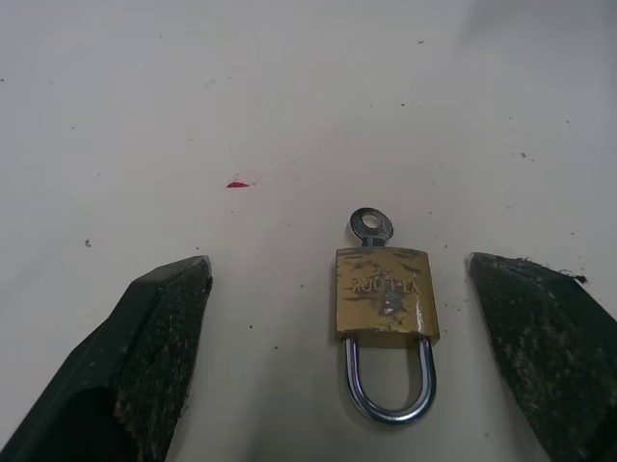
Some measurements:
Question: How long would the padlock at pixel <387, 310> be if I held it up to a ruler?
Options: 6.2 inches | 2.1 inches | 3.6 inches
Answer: 2.1 inches

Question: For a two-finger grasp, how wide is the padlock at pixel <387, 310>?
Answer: 0.9 inches

